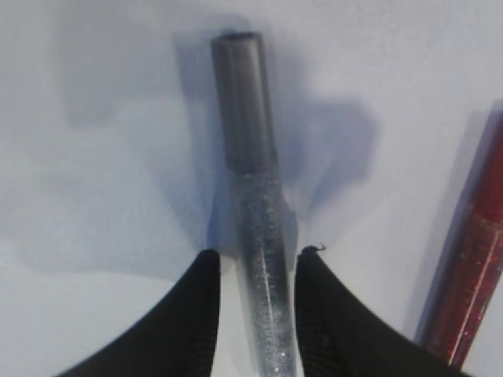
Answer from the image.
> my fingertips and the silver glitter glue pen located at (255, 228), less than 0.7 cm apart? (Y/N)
N
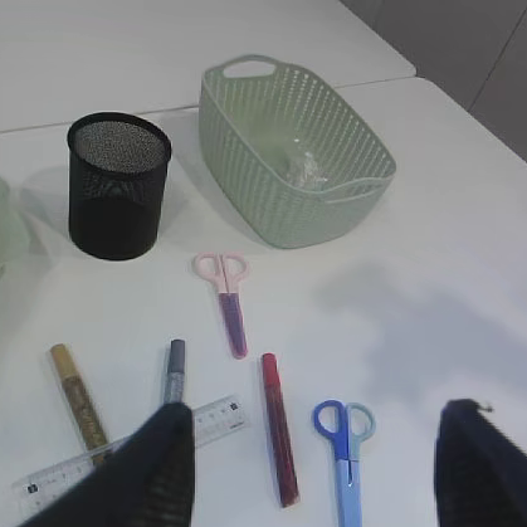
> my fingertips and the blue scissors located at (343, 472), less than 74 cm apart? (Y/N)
Y
